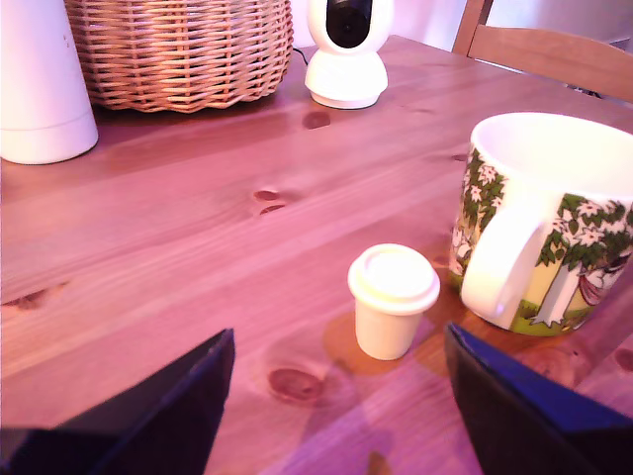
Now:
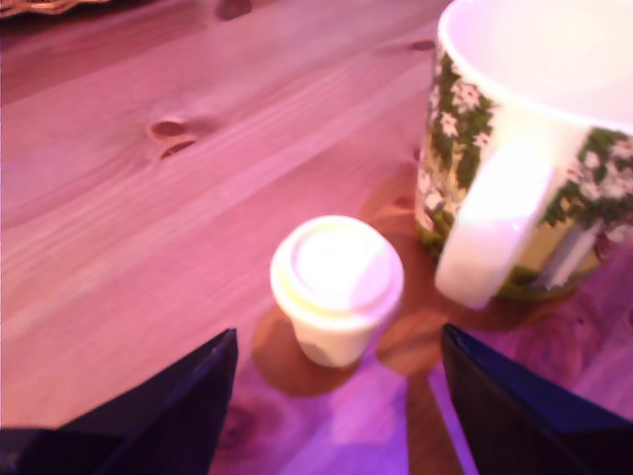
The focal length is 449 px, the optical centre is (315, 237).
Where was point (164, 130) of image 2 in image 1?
[263, 195]
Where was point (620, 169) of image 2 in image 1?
[587, 223]
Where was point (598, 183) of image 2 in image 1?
[574, 233]
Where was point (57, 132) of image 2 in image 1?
[187, 189]
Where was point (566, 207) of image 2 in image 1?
[554, 250]
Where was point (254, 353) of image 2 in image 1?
[324, 343]
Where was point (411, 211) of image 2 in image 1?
[446, 266]
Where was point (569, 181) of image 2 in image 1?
[554, 230]
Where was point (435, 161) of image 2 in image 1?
[466, 221]
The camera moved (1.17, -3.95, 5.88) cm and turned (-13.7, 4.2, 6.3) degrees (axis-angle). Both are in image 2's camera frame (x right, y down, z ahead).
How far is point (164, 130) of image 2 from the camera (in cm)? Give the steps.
Match in image 1: (263, 195)
Lens distortion: small
Without the rotation = (263, 195) rotated by (13.7, -4.2, -6.3) degrees = (215, 89)
Shift in x = 215 − 164 = 51 px
Pixels from centre = 215 − 315 = -100 px
Depth = (focal length × move right − pixels from centre × move ahead) / shift = (449 × 1.17 − (-100) × 5.88) / 51 = (525.33 − (-588)) / 51 = 1113.33 / 51 = 21.8 cm
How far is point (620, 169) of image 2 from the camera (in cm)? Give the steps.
Match in image 1: (587, 223)
Lens distortion: small
Without the rotation = (587, 223) rotated by (13.7, -4.2, -6.3) degrees = (545, 87)
Shift in y = 87 − 169 = -82 px
Pixels from centre = 87 − 237 = -150 px
Depth = (focal length × move down − pixels from centre × move ahead) / shift = (449 × (-3.95) − (-150) × 5.88) / (-82) = (-1773.55 − (-882)) / (-82) = -891.55 / (-82) = 10.9 cm
